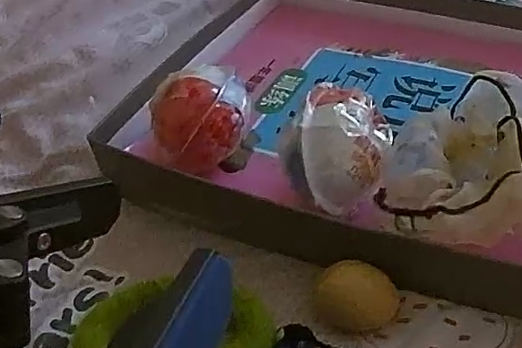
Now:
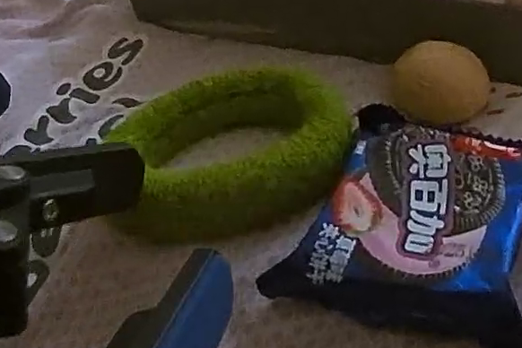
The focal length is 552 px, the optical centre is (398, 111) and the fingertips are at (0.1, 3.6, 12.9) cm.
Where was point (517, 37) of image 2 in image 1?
[425, 260]
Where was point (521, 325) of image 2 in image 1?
out of view
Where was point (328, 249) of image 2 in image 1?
out of view
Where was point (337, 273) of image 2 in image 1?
out of view
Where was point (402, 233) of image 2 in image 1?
out of view
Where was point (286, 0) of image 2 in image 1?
[230, 205]
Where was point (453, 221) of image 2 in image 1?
out of view
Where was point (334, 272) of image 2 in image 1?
out of view
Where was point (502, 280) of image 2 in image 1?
out of view
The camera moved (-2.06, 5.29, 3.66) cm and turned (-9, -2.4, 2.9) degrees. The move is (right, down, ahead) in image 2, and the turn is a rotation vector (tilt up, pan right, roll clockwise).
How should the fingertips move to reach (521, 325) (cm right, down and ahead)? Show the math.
Same point in image 1: out of view, so can't triangulate
Depth ≈ 11.7 cm
Right of the camera ≈ 2.8 cm
Down from the camera ≈ 4.9 cm
Offset = (right, down, depth) - fingertips = (2.8, 4.9, 11.7) - (0.1, 3.6, 12.9) = (2.7, 1.3, -1.2) cm
Is that point where the fingertips would close? maybe
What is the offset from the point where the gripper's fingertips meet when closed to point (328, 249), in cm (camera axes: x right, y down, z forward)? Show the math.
Same point in image 1: out of view, so can't triangulate
Depth ≈ 12.8 cm
Right of the camera = (x - centre x) · depth / focal length = (328 - 398) · 12.8 / 552 = -1.6 cm
Down from the camera = (y - centre y) · depth / focal length = (249 - 111) · 12.8 / 552 = 3.2 cm
Offset = (right, down, depth) - fingertips = (-1.6, 3.2, 12.8) - (0.1, 3.6, 12.9) = (-1.7, -0.4, -0.1) cm
Is that point where the fingertips would close? yes
